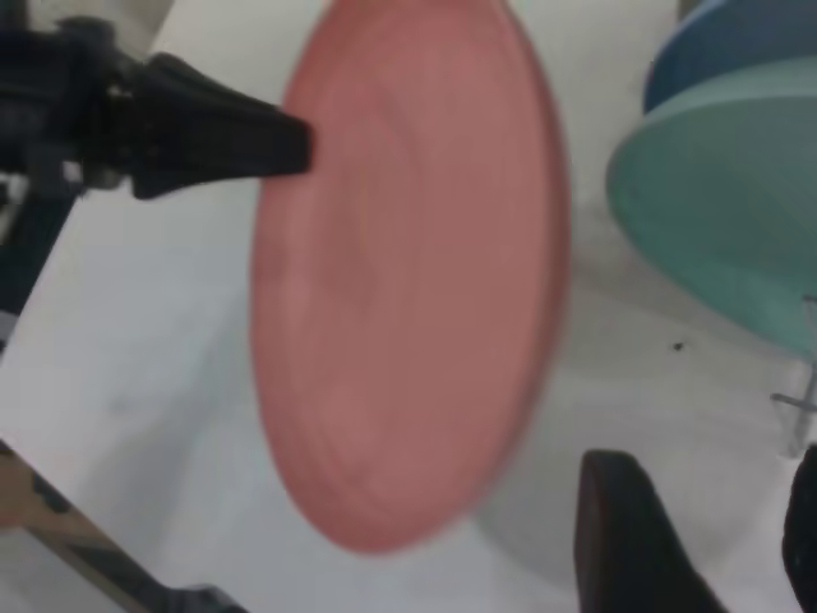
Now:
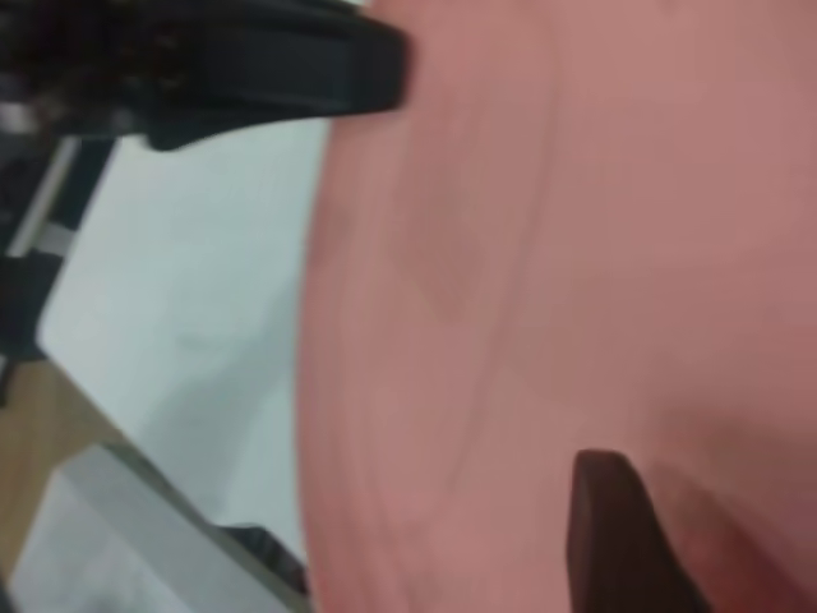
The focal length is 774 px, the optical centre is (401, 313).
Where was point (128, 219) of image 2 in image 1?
[74, 298]
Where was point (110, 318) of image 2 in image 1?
[53, 392]
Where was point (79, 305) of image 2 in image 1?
[20, 380]
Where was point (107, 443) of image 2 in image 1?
[22, 525]
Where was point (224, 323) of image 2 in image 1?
[170, 396]
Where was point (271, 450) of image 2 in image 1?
[215, 513]
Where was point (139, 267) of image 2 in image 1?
[85, 344]
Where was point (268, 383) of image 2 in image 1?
[214, 451]
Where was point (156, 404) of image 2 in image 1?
[99, 473]
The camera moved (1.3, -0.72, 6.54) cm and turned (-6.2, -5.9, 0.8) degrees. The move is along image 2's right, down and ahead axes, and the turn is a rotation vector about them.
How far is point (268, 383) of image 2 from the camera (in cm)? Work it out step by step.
Same point in image 1: (214, 451)
Lens distortion: small
Corrected for the turn = (214, 451) rotated by (6.2, 5.9, -0.8) degrees = (300, 366)
Shift in x = 300 - 268 = 32 px
Pixels from centre = 300 - 401 = -101 px
Depth = (focal length * move right - pixels from centre * move ahead) / shift = (774 * 1.3 - (-101) * 6.54) / 32 = (1006.2 - (-660.54)) / 32 = 1666.74 / 32 = 52.1 cm
